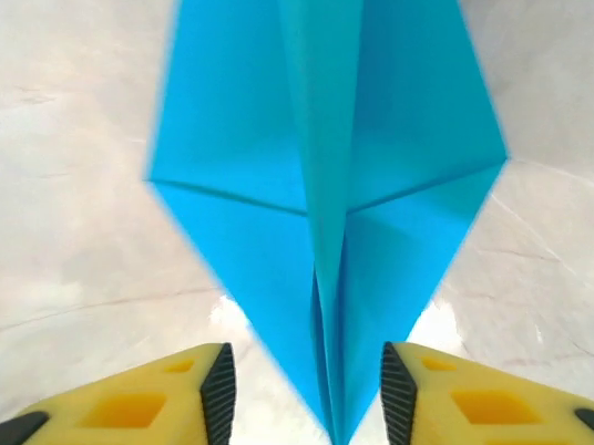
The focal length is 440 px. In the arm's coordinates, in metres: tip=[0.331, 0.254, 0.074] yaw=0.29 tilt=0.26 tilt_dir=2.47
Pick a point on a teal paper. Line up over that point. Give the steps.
Teal paper: at (368, 115)
Going straight down, the gripper lands at: (331, 268)
Error right in the picture: about 0.012 m
Error up in the picture: about 0.050 m
Picture right, in the arm's axes = (cos(yaw), sin(yaw)) = (cos(0.29), sin(0.29)) = (0.958, 0.286)
Picture up, in the arm's axes = (-sin(yaw), cos(yaw)) = (-0.286, 0.958)
Move = error right * picture right + error up * picture up = 0.012 * (0.958, 0.286) + 0.050 * (-0.286, 0.958) = (-0.003, 0.051) m
Goal = tip + move = (0.331, 0.254) + (-0.003, 0.051) = (0.328, 0.305) m
Distance to move = sqrt((-0.003)^2 + 0.051^2) = 0.051 m
Lined up to begin with (within 0.02 m)? 0.051 >= 0.02, so no
